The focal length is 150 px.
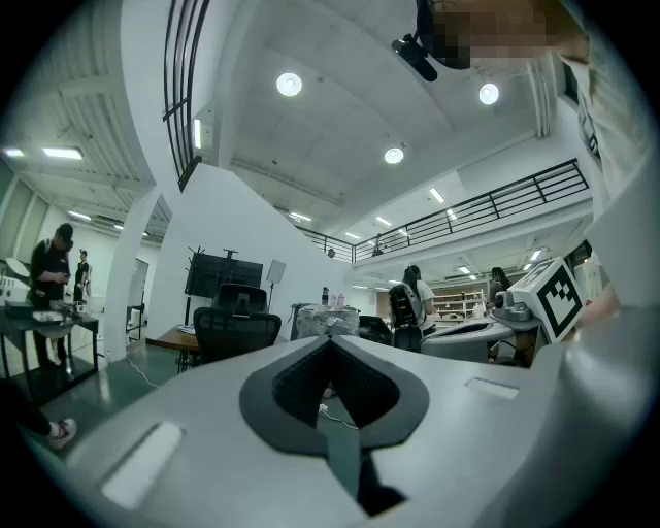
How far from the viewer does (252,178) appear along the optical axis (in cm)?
608.2

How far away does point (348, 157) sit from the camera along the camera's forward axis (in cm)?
518.6

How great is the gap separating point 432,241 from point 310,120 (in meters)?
5.207

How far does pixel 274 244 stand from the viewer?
3081mm

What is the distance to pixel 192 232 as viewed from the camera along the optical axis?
2.194 m

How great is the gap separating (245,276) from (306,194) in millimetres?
5865

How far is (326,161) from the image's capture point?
5432 millimetres

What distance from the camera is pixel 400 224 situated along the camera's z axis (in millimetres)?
8201

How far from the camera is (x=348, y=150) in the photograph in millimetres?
4883

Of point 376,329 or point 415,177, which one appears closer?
point 376,329

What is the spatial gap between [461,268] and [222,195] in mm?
7439

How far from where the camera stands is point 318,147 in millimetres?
4880

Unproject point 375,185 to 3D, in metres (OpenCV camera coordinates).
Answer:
(1.948, -3.137, 6.051)

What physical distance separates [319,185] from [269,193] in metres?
2.506

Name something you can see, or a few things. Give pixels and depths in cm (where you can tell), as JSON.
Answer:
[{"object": "chair", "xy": [238, 328], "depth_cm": 77.1}, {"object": "table", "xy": [172, 337]}]

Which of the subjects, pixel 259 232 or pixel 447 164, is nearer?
pixel 259 232

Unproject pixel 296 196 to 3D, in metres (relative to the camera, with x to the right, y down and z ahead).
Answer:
(-1.651, -3.119, 7.296)

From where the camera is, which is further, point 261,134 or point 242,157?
point 242,157
